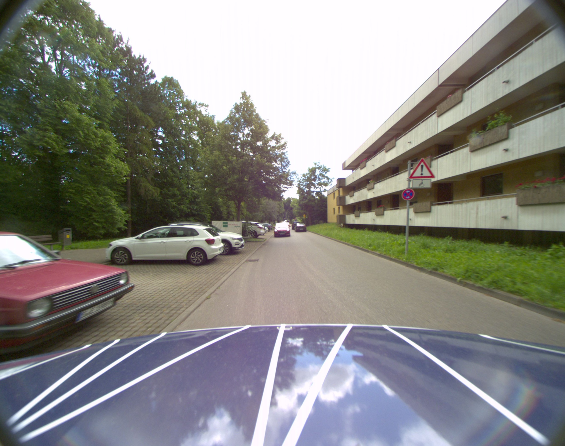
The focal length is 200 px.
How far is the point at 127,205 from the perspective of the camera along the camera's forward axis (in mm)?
20176

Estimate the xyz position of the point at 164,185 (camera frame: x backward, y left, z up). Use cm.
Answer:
(-2395, 1444, 480)

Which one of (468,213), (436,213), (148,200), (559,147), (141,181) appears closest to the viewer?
(559,147)

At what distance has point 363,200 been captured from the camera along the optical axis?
74.4 ft

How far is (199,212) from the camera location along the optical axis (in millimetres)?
27384

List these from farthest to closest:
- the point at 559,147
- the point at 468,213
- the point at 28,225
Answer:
the point at 28,225 > the point at 468,213 > the point at 559,147

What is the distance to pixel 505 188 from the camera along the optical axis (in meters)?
9.36

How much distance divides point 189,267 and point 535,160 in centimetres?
1441

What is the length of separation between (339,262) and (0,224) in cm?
2196

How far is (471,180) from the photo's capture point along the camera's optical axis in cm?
1104

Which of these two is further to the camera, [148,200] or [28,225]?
[148,200]

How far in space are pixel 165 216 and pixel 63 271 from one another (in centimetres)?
2622

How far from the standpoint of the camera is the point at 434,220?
1189 centimetres

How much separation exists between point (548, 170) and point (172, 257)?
14.7 metres

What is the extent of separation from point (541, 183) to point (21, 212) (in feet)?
96.6

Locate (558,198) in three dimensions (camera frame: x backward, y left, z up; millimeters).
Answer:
(-6417, -8888, 848)

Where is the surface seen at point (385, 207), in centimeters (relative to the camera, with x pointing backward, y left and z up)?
(-2059, -1057, 180)

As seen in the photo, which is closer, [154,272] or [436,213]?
[154,272]

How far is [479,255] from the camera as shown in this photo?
23.3ft

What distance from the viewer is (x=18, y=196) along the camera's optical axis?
1434cm

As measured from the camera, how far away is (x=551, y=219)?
262 inches

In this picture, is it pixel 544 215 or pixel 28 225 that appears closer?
pixel 544 215

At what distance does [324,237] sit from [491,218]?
492 inches
